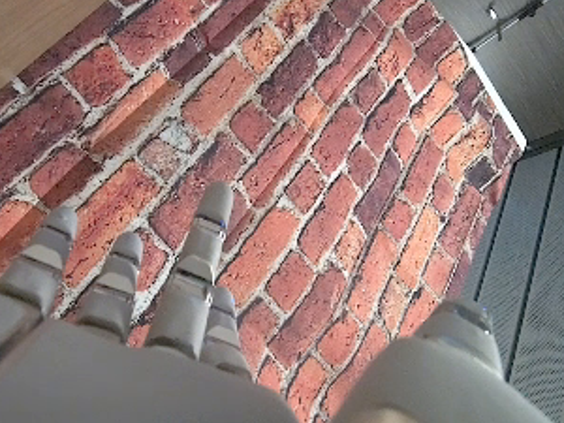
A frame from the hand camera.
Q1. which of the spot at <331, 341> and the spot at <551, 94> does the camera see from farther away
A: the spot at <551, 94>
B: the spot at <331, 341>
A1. A

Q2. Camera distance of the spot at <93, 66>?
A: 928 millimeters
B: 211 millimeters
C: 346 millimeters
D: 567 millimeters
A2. D

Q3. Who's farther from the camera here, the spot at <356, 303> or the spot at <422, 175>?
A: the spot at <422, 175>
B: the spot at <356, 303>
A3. A

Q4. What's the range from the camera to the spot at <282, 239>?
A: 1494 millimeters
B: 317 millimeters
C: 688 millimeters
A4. C

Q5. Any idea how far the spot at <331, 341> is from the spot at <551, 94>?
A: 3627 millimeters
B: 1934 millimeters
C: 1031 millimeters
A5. B

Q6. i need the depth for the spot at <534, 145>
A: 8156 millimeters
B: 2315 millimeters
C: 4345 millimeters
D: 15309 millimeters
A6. B

